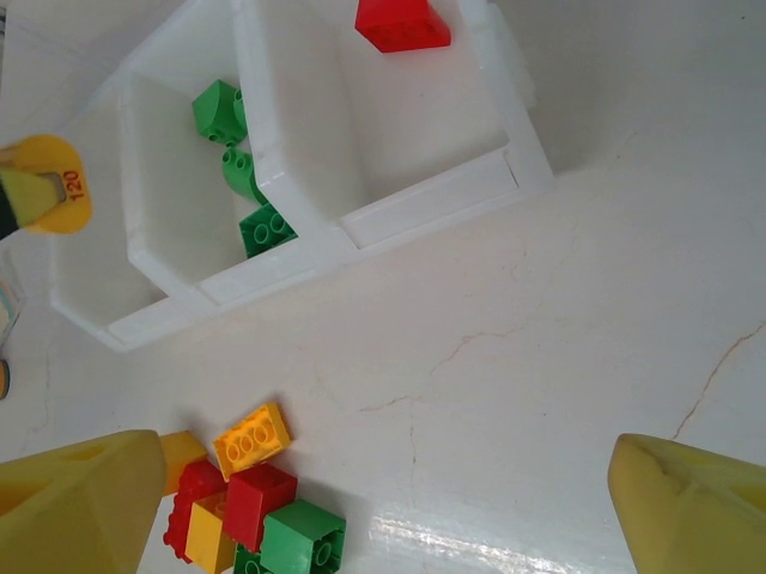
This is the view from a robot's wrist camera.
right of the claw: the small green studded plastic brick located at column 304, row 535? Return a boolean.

False

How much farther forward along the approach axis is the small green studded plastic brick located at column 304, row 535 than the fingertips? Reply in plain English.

Measured along the approach axis, the fingertips are short of the small green studded plastic brick located at column 304, row 535 by 10.5cm.

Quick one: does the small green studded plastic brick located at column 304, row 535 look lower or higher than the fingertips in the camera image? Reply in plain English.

The small green studded plastic brick located at column 304, row 535 is lower in the camera image.

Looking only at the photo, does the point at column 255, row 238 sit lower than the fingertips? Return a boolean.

False.

